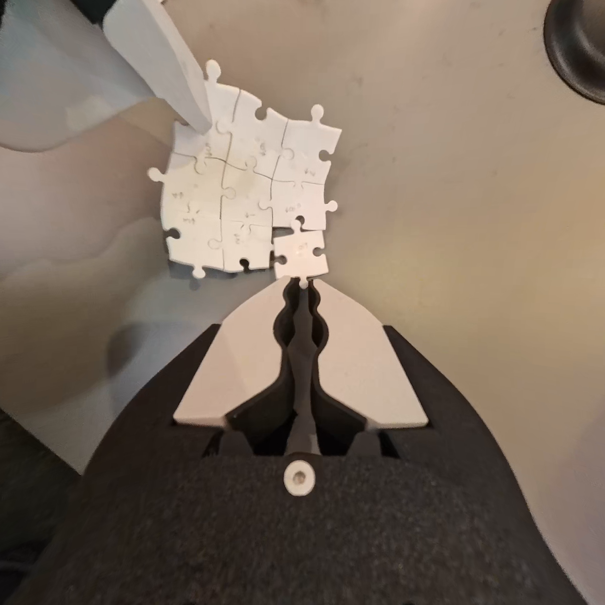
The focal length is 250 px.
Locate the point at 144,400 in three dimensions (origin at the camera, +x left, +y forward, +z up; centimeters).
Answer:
(4.2, 6.7, -2.6)

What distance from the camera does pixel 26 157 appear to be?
0.144m

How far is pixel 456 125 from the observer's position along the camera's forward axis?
0.516 feet

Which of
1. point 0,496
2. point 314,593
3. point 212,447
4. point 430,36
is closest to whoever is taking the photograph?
point 314,593

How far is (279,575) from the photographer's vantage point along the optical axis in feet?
0.126

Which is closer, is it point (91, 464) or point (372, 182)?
point (91, 464)

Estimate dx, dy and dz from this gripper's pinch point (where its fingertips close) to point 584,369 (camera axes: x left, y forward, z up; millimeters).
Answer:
(-171, 10, -51)

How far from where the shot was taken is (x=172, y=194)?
0.119 metres

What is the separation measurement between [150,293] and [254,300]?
76 mm

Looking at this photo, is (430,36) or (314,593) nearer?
(314,593)

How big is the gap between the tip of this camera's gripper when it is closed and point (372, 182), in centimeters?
7.7

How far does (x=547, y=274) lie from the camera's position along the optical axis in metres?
0.155

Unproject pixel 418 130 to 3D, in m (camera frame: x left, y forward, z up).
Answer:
(-0.071, 0.156, 0.106)

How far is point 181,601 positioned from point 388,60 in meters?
0.238

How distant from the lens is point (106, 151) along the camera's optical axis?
0.482 ft

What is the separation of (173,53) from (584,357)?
246 millimetres

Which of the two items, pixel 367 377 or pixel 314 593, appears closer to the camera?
pixel 314 593

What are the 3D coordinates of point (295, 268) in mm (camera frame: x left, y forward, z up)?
(4, 145, 19)

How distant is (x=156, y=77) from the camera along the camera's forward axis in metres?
0.075

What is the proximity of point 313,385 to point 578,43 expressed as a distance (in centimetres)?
25.5

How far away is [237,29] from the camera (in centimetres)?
15.4

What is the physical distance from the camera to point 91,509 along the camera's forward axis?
48 mm

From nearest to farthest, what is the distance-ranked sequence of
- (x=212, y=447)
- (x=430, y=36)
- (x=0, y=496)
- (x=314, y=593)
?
(x=314, y=593), (x=212, y=447), (x=0, y=496), (x=430, y=36)

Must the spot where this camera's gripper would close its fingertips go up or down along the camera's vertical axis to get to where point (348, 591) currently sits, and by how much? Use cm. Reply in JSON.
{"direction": "down", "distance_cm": 5.3}

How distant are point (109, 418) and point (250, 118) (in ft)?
0.563

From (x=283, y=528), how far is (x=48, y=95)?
11.7cm

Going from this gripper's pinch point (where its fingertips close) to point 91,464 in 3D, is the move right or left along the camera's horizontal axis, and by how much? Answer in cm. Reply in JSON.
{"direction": "left", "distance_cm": 4.4}
